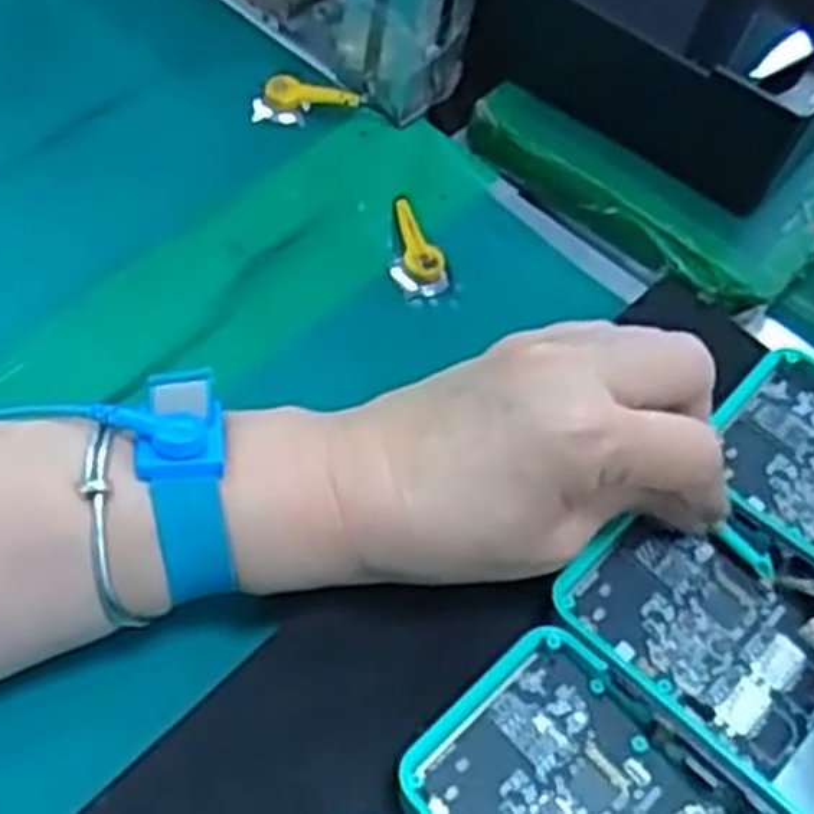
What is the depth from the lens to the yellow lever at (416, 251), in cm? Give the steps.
Opposite edges: (393, 201), (448, 288)
Real span across the view ~ 4.3 cm
Span in pixels = sqrt((448 - 393)**2 + (288 - 201)**2) = 103 px
Focal length ~ 1130 px
Depth = focal length * real span / span in pixels = 1130 * 4.3 / 103 = 47.2 cm
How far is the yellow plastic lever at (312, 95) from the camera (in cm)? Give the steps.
Opposite edges: (261, 98), (357, 94)
Real span across the view ~ 4.3 cm
Span in pixels = sqrt((357 - 261)**2 + (98 - 94)**2) = 96 px
Depth = focal length * real span / span in pixels = 1130 * 4.3 / 96 = 50.6 cm
